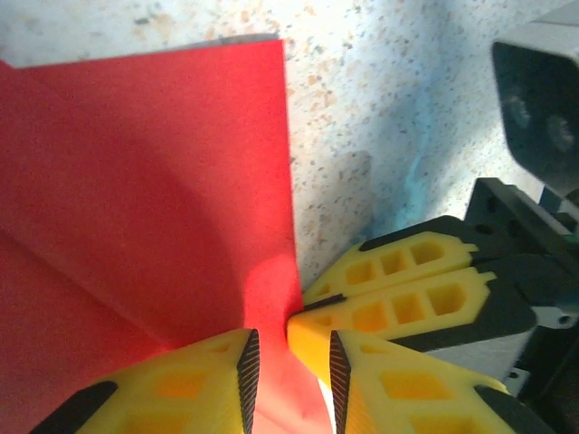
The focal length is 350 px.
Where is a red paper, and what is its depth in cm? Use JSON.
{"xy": [146, 175], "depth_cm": 7.1}
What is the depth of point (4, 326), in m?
0.06
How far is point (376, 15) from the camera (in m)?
0.11
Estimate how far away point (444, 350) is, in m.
0.09
